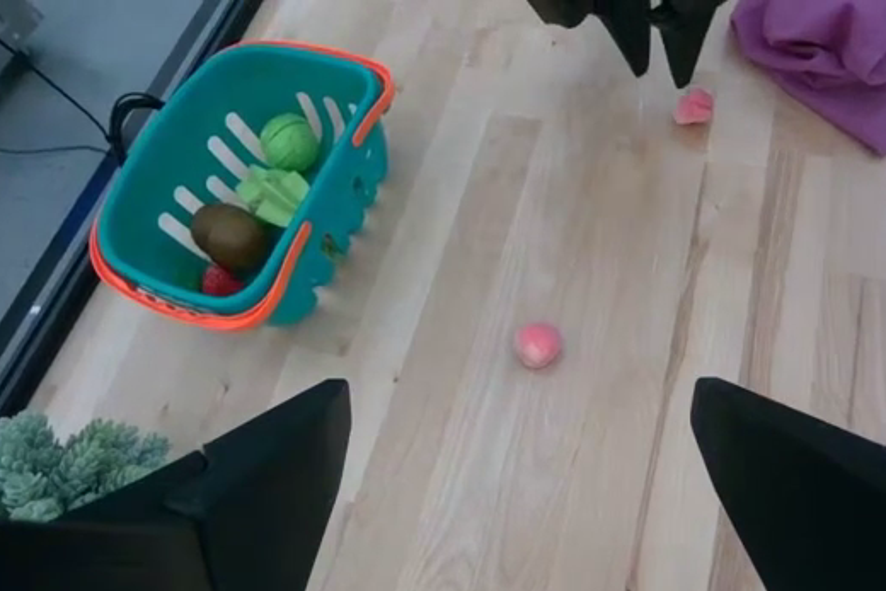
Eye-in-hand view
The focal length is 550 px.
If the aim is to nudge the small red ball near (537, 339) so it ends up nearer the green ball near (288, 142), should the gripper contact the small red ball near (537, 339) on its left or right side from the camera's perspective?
Right.

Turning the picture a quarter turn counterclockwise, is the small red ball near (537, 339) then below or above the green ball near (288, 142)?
Above.

